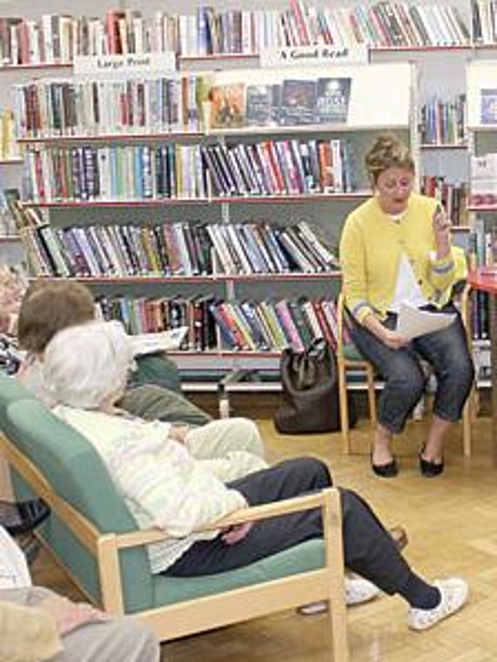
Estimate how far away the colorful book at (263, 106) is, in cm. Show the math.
Endpoints: (263, 84), (263, 127)
True size: about 21.3 cm
Apparent size = 127 - 84 = 43 px
Focal length: about 1230 px
Depth = focal length * true size / apparent size = 1230 * 21.3 / 43 = 609.3 cm
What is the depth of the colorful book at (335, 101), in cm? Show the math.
Endpoints: (333, 77), (333, 123)
True size: about 23.1 cm
Apparent size = 123 - 77 = 46 px
Depth = focal length * true size / apparent size = 1230 * 23.1 / 46 = 617.7 cm
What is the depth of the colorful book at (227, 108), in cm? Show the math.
Endpoints: (227, 83), (227, 129)
True size: about 22.5 cm
Apparent size = 129 - 83 = 46 px
Depth = focal length * true size / apparent size = 1230 * 22.5 / 46 = 601.6 cm
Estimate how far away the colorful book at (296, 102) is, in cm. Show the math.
Endpoints: (298, 79), (298, 125)
True size: about 23.1 cm
Apparent size = 125 - 79 = 46 px
Depth = focal length * true size / apparent size = 1230 * 23.1 / 46 = 617.7 cm
